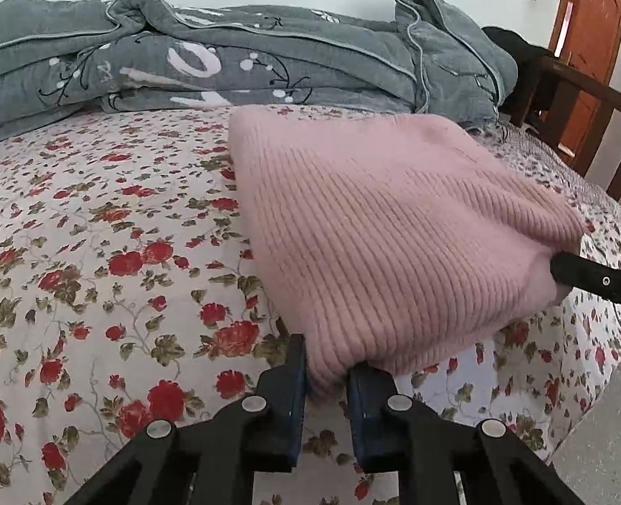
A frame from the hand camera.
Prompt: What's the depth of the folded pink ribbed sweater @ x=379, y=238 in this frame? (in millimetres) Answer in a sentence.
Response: The folded pink ribbed sweater @ x=379, y=238 appears at a camera distance of 119mm.

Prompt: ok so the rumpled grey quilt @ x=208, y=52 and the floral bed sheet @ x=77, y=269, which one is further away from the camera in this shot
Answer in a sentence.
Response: Comparing the floral bed sheet @ x=77, y=269 and the rumpled grey quilt @ x=208, y=52, the more distant object is the rumpled grey quilt.

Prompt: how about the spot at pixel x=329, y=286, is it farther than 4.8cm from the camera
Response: Yes

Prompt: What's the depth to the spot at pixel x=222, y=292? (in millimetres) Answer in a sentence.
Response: Along the camera's viewing axis, the spot at pixel x=222, y=292 is 158mm out.

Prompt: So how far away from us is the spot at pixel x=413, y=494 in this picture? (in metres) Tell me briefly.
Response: The spot at pixel x=413, y=494 is at a depth of 0.046m.

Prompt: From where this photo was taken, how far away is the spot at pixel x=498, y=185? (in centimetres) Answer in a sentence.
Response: The distance between the lens and the spot at pixel x=498, y=185 is 15.5cm.

